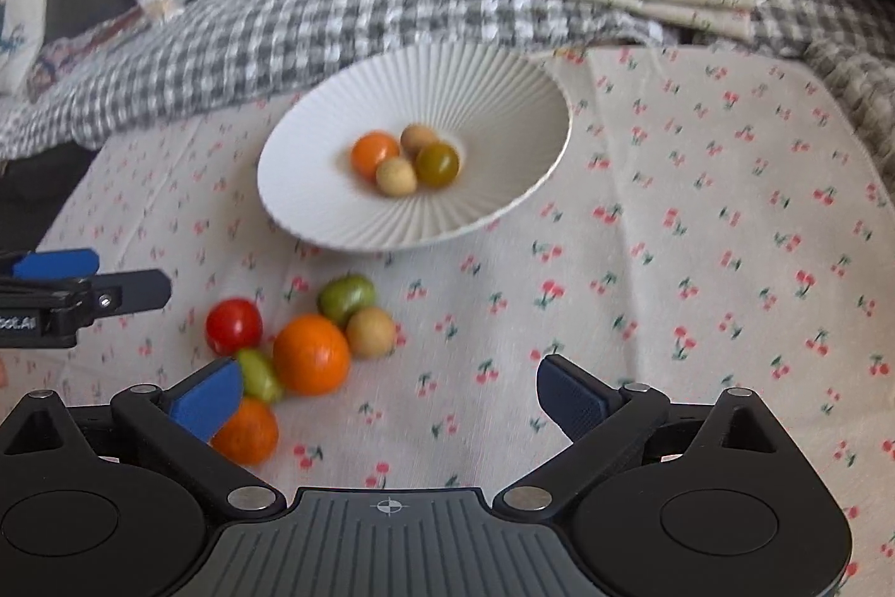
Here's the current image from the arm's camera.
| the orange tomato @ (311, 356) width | 4.0 cm. |
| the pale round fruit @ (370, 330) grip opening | 2.6 cm. |
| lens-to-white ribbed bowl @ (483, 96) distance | 33.4 cm. |
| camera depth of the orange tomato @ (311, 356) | 22.6 cm. |
